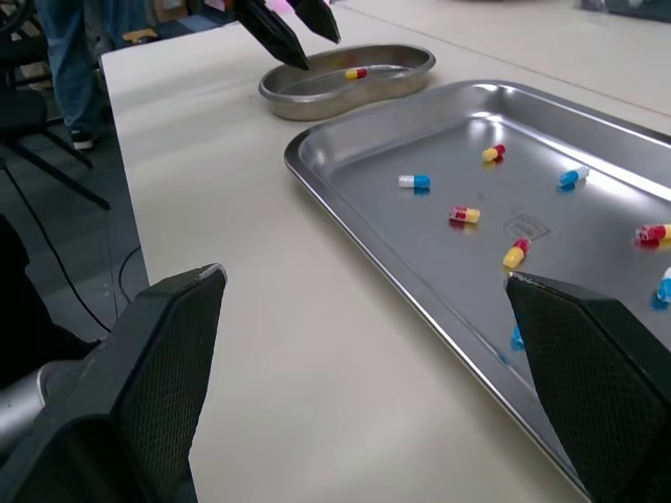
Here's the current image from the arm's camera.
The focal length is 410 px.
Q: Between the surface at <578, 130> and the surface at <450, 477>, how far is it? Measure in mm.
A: 257 millimeters
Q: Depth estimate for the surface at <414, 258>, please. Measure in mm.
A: 226 millimeters
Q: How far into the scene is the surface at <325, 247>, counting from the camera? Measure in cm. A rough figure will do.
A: 24 centimeters
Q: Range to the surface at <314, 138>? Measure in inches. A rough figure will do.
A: 12 inches
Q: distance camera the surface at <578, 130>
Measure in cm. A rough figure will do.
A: 29 centimeters
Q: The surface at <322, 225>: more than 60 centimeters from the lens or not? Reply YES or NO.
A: NO
